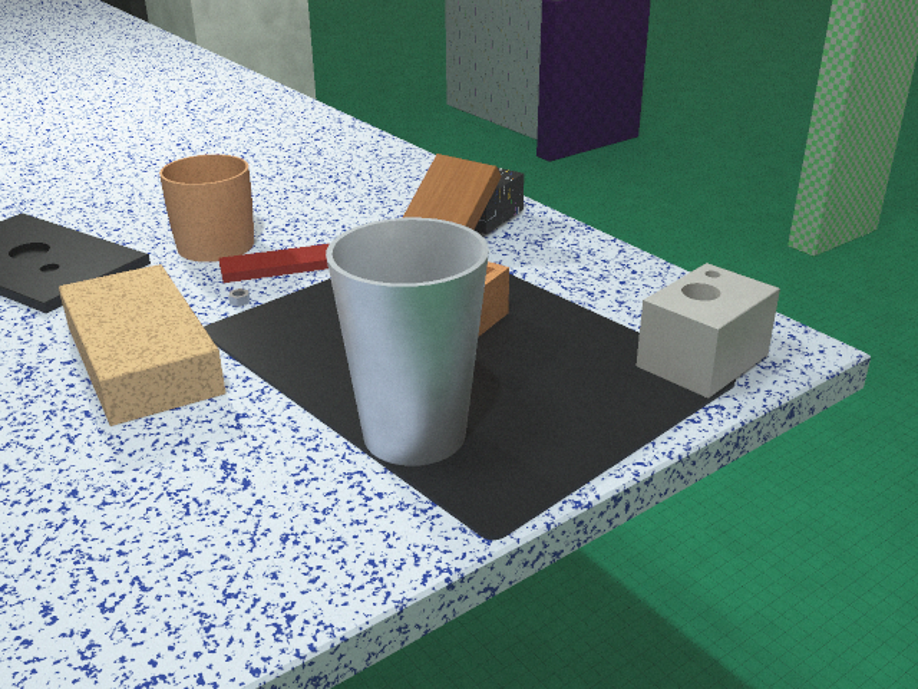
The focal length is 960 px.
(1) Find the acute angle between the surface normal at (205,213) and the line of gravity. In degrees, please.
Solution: Roughly 88°.
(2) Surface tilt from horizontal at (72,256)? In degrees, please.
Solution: Roughly 0°.
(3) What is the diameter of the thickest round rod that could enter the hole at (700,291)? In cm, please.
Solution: Roughly 2 cm.
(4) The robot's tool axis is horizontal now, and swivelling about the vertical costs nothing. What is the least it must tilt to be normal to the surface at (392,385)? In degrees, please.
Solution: Roughly 6°.
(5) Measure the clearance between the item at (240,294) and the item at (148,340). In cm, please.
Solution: Roughly 4 cm.
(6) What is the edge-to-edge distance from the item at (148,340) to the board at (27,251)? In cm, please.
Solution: Roughly 3 cm.
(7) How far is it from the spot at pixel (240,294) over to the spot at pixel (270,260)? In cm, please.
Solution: Roughly 5 cm.
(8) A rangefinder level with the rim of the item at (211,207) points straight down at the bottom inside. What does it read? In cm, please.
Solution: Roughly 5 cm.
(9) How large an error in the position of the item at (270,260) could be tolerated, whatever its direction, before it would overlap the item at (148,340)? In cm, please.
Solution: Roughly 4 cm.
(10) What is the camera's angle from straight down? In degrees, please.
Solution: Roughly 60°.
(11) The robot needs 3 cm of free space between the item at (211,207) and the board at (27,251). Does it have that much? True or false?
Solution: False.
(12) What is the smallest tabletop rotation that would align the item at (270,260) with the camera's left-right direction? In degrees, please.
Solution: Roughly 17°.
